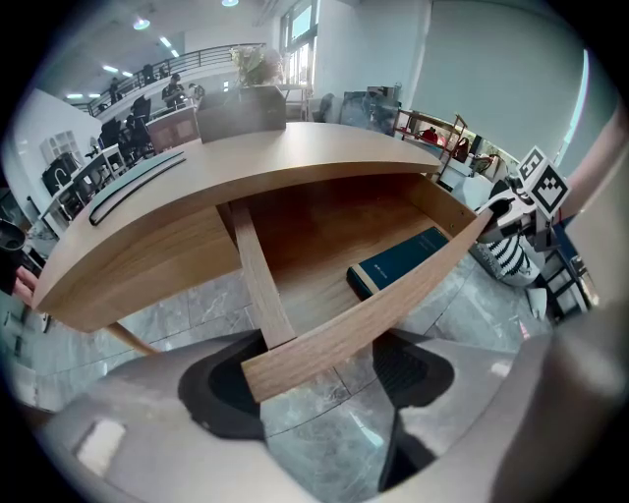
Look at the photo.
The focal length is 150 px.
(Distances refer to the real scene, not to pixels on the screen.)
### How far does point (x=367, y=211) sit from point (x=229, y=280)?
Approx. 536 mm.

### how far apart point (x=304, y=315) and point (x=434, y=149)
Approx. 1968 mm.

### What depth would a depth sensor at the camera report for point (x=367, y=211)?
Approx. 229 mm.

